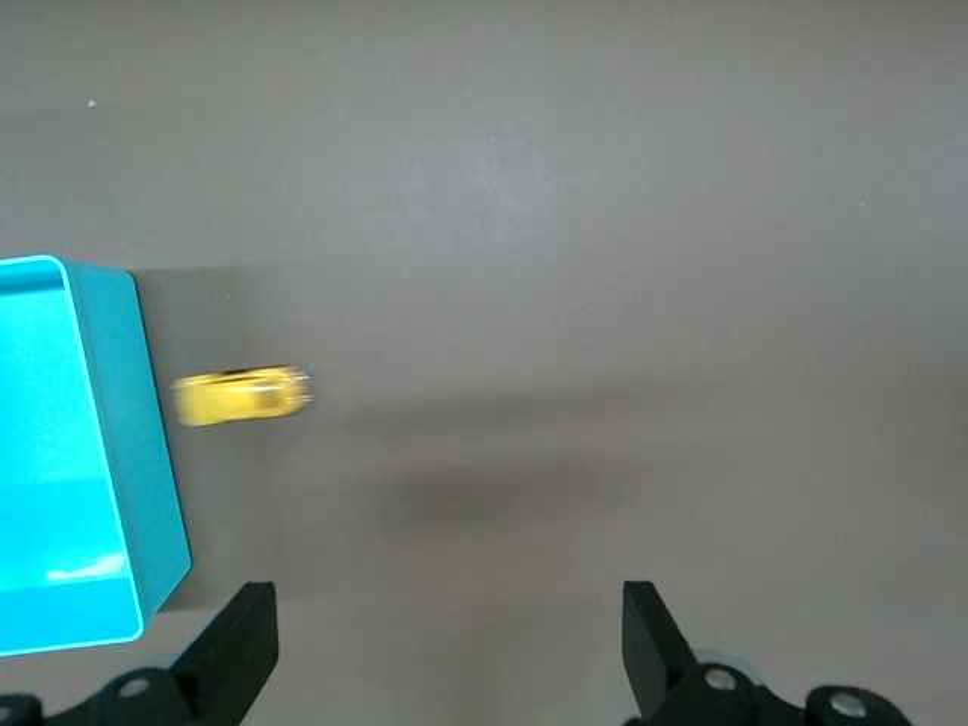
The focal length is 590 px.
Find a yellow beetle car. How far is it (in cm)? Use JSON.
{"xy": [274, 392], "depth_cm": 54.9}
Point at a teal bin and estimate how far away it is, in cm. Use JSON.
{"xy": [93, 530], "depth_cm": 57.5}
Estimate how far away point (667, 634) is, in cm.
12.0
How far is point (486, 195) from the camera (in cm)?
52.8
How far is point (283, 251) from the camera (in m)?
0.54
